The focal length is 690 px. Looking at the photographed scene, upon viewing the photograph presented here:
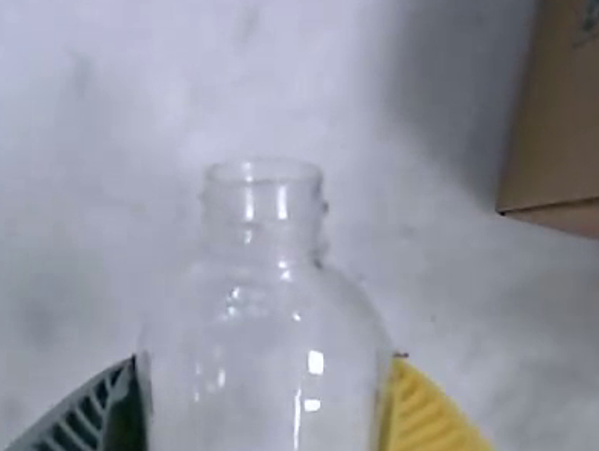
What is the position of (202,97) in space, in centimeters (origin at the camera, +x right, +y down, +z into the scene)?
(-2.2, -2.9, 15.8)

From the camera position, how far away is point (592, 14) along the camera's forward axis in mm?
143

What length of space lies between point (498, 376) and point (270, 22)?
9.7cm

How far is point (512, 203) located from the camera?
6.23 inches

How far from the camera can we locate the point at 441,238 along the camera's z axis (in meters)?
0.16

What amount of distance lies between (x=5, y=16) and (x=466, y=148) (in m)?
0.11

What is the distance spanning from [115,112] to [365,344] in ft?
0.25

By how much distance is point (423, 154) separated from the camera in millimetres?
165

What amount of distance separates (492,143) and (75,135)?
95 millimetres

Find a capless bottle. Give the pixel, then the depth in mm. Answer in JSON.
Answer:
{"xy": [265, 290], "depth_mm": 130}

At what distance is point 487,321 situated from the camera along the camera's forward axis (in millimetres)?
164

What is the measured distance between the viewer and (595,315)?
0.17m

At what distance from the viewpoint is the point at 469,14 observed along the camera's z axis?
0.553 feet

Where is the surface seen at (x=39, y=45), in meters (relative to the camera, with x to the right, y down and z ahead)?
(-0.058, -0.040, 0.153)

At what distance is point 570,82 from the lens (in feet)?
0.48
